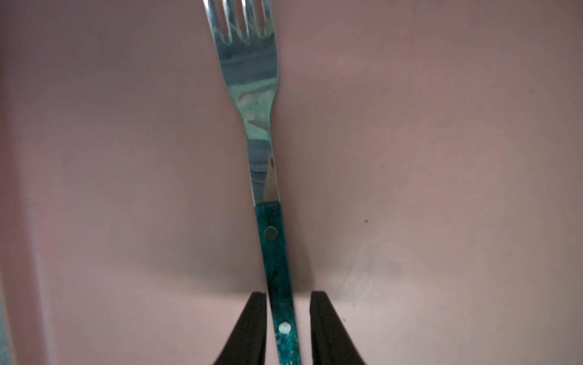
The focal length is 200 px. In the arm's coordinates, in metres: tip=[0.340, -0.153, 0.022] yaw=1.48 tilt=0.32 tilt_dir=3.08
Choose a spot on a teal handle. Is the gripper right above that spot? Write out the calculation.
Teal handle: pixel (276, 262)
Spot straight below the gripper: (289, 293)
Offset right in the picture ≈ -0.006 m
Offset up in the picture ≈ 0.015 m
Picture right, in the arm's axes = (cos(yaw), sin(yaw)) = (cos(1.48), sin(1.48)) = (0.091, 0.996)
Picture up, in the arm's axes = (-sin(yaw), cos(yaw)) = (-0.996, 0.091)
Move = offset right × picture right + offset up × picture up = -0.006 × (0.091, 0.996) + 0.015 × (-0.996, 0.091) = (-0.015, -0.005) m
New position = tip + move = (0.340, -0.153) + (-0.015, -0.005) = (0.325, -0.158) m
Distance to move = √((-0.015)² + (-0.005)²) = 0.016 m
Lined up (within 0.02 m)? 0.016 < 0.02, so yes
